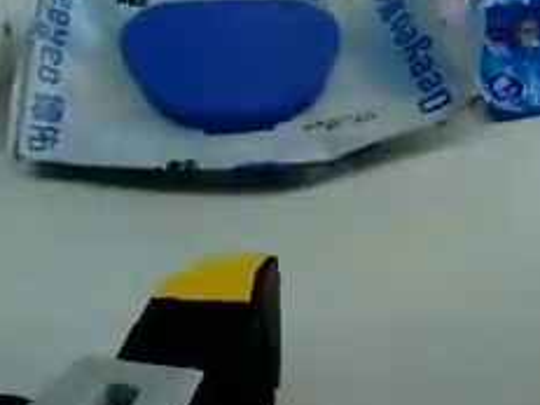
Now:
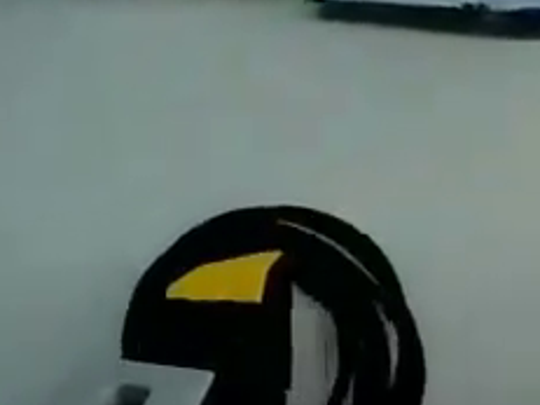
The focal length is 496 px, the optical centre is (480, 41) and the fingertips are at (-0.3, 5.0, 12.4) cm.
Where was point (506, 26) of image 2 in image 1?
[233, 182]
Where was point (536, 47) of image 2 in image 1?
[278, 200]
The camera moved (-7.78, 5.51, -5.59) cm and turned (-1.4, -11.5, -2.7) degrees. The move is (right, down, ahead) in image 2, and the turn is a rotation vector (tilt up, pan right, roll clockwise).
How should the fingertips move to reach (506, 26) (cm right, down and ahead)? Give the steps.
In image 1: (233, 182)
Lens distortion: too large to triangulate
Depth by eye ~ 25.4 cm
Right of the camera = (x - centre x) * depth / focal length = (506 - 480) * 25.4 / 496 = 1.3 cm
Down from the camera = (y - centre y) * depth / focal length = (26 - 41) * 25.4 / 496 = -0.8 cm
Offset = (right, down, depth) - fingertips = (1.3, -0.8, 25.4) - (-0.3, 5.0, 12.4) = (1.6, -5.8, 13.0) cm
Would the fingertips close on that exact spot? no
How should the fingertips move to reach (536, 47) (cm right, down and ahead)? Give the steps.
In image 1: (278, 200)
Lens distortion: too large to triangulate
Depth by eye ~ 25.0 cm
Right of the camera = (x - centre x) * depth / focal length = (536 - 480) * 25.0 / 496 = 2.8 cm
Down from the camera = (y - centre y) * depth / focal length = (47 - 41) * 25.0 / 496 = 0.3 cm
Offset = (right, down, depth) - fingertips = (2.8, 0.3, 25.0) - (-0.3, 5.0, 12.4) = (3.1, -4.7, 12.6) cm
Would the fingertips close on that exact spot? no
